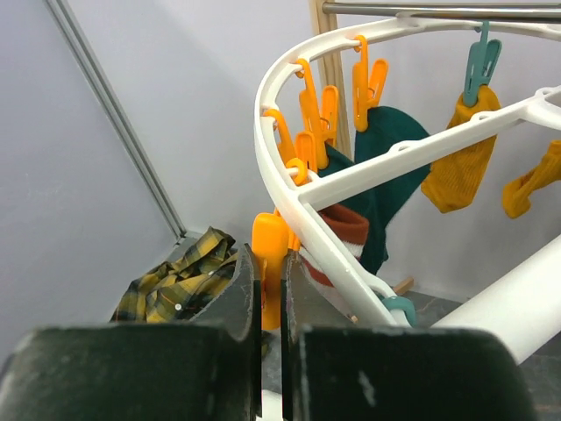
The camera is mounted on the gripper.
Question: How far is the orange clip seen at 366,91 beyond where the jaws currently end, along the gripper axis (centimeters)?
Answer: 16.0 cm

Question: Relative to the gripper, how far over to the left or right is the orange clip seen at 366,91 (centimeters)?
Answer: 7.1 cm right

